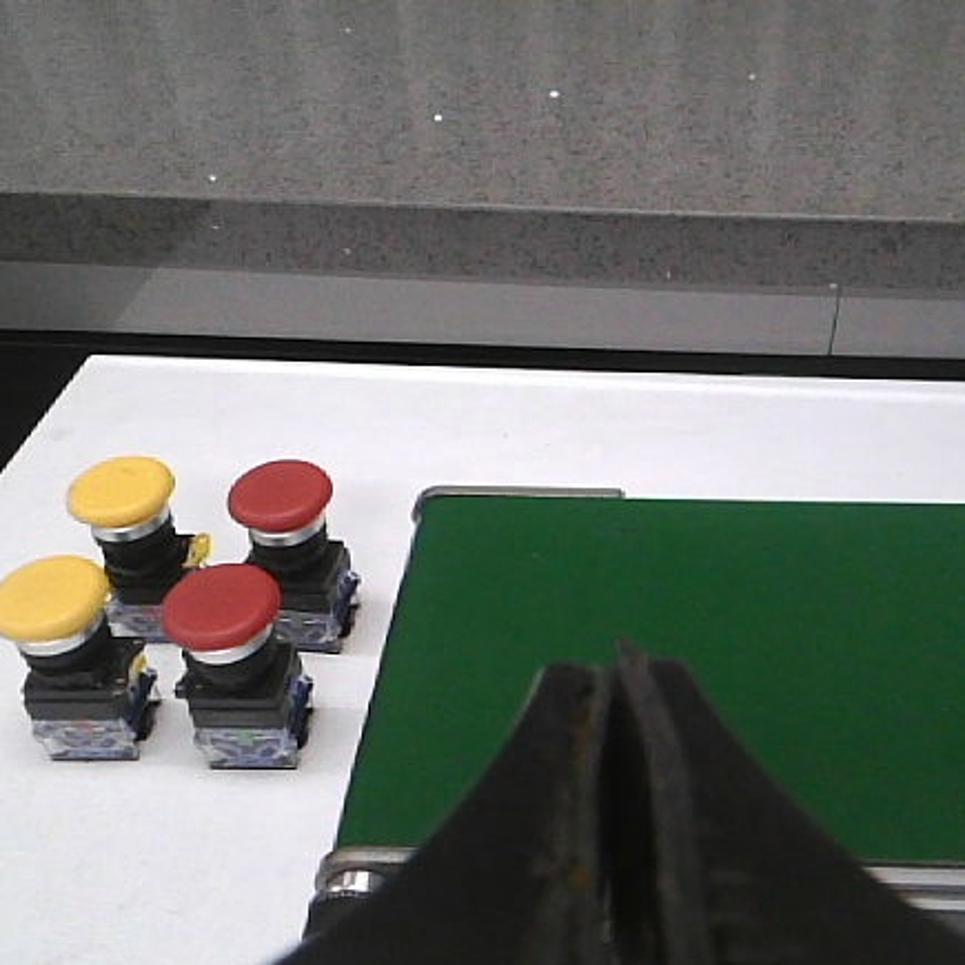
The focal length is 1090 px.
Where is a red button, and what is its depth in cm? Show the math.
Location: (280, 498)
Edge pixels: (229, 495), (331, 495)
Size in the image = 331 - 229 = 102 px
Actual size ≈ 3.7 cm
Depth = focal length × actual size / size in the image = 1090 × 3.7 / 102 = 39.5 cm
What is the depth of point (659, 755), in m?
0.092
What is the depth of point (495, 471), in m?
0.534
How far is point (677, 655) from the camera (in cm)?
35.6
